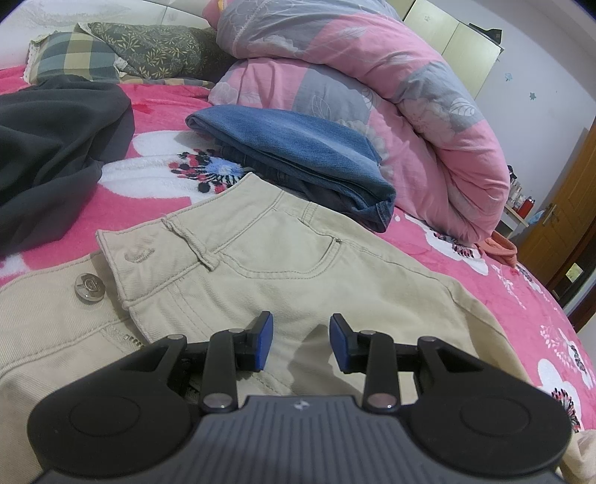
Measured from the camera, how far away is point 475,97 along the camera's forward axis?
1453mm

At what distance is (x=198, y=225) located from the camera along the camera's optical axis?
185mm

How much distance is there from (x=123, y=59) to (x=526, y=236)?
258.3 centimetres

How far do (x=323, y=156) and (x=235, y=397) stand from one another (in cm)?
28.6

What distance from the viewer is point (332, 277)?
0.209 metres

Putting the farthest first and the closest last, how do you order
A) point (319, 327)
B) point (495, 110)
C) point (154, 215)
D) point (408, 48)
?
point (495, 110) > point (408, 48) > point (154, 215) > point (319, 327)

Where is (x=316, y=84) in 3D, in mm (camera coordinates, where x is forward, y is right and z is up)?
(450, 31, 319)

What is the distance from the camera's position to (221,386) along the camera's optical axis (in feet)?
0.223

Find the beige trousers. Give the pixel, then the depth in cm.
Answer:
(260, 268), 18.9 cm

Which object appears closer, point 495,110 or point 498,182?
point 498,182

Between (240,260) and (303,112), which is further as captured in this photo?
(303,112)

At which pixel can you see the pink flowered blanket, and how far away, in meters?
(156, 111), 0.354 meters

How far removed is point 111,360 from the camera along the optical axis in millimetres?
94

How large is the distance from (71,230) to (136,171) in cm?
10.3

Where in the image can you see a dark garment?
[56, 141]

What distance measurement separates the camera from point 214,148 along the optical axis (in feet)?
1.057

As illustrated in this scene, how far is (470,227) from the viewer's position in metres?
0.519

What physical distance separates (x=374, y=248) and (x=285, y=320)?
0.424 feet

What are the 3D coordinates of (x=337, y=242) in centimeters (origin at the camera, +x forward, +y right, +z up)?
(24.9, 3.4, 1.2)

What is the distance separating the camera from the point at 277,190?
0.278 metres
